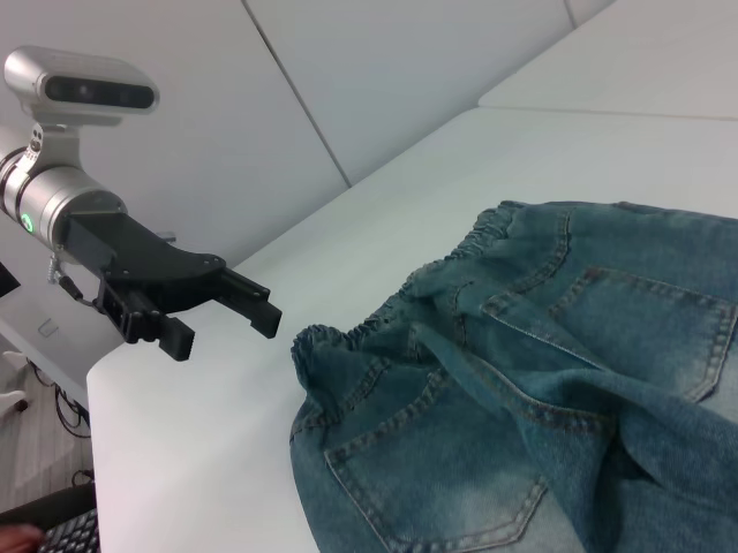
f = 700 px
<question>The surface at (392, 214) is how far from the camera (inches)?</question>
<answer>Approx. 30.6 in.</answer>
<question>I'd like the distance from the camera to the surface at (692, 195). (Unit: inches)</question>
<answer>Approx. 20.1 in.</answer>
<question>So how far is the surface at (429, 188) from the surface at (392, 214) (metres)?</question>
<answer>Approx. 0.053 m.</answer>
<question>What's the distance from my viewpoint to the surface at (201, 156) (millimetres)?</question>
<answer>Approx. 853 mm.</answer>
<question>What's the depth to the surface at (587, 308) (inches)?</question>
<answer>Approx. 17.6 in.</answer>
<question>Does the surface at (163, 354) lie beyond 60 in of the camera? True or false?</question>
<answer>False.</answer>
